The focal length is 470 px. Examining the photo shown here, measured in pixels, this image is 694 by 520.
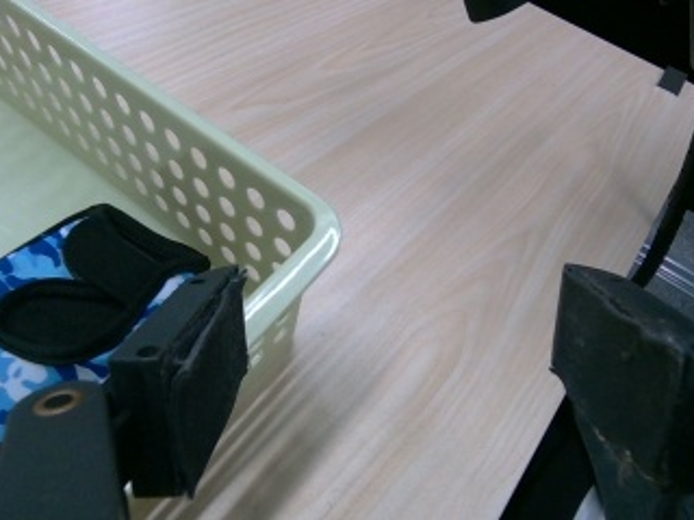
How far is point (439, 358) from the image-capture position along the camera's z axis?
0.748 ft

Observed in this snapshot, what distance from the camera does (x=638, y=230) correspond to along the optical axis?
1.011 ft

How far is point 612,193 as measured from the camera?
0.33 metres

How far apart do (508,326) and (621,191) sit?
6.40 inches

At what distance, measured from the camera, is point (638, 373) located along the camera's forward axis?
7.0cm

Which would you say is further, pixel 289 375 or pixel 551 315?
pixel 551 315

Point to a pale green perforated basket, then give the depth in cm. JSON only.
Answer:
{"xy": [261, 200], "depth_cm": 17.7}

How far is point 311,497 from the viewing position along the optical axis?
0.18 m

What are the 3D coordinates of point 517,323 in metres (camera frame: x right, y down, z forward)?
(0.091, 0.034, 0.247)

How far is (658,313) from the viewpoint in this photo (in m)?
0.07

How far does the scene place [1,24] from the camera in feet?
0.75

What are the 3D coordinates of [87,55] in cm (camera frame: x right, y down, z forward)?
(-10.7, -8.5, 19.7)

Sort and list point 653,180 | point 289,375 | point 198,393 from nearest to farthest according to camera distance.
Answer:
point 198,393 < point 289,375 < point 653,180

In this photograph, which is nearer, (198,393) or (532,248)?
(198,393)

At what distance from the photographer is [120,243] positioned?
20.4 centimetres

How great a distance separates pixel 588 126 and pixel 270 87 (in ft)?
0.83

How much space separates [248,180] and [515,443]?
161 millimetres

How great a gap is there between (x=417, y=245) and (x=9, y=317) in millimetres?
192
